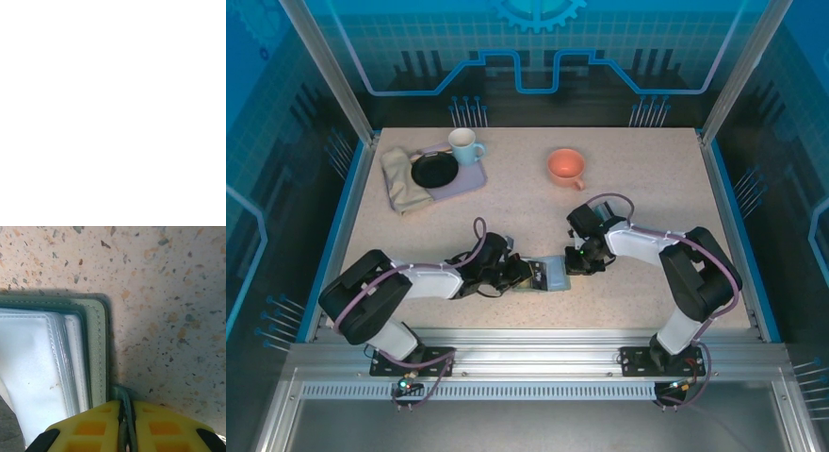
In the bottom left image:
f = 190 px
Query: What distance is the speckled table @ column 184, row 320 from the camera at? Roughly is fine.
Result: 7 cm
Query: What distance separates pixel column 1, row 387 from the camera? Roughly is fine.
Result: 11 cm
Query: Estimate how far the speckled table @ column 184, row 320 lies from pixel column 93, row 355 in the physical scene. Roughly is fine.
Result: 4 cm
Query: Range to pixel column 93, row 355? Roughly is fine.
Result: 8 cm
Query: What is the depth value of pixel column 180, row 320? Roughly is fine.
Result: 7 cm
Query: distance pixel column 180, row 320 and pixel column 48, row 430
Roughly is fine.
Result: 6 cm
